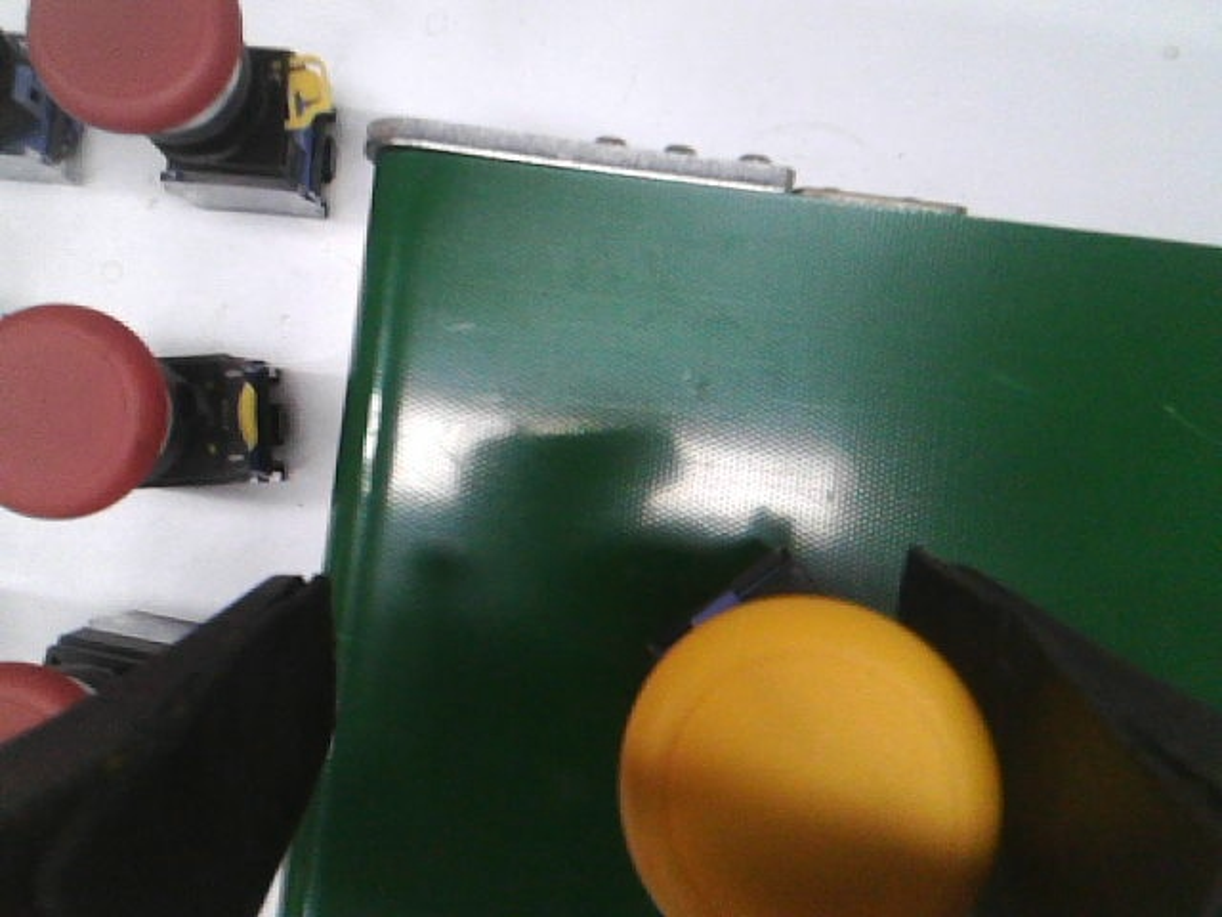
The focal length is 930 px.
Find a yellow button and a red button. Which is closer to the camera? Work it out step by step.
Yellow button: at (808, 763), depth ≈ 9.4 cm
Red button: at (83, 383), depth ≈ 16.6 cm
Compare the depths: 9.4 < 16.6
Closer to the camera: yellow button
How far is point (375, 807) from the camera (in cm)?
16.9
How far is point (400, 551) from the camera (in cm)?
17.2
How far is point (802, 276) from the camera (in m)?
0.175
